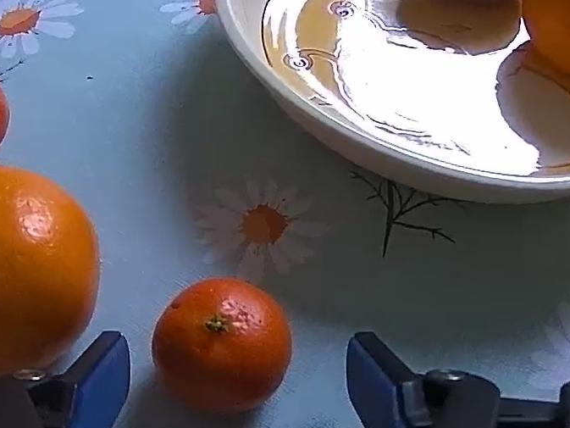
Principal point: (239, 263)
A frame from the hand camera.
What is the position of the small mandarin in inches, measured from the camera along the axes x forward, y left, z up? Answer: [5.9, 0.1, -1.4]
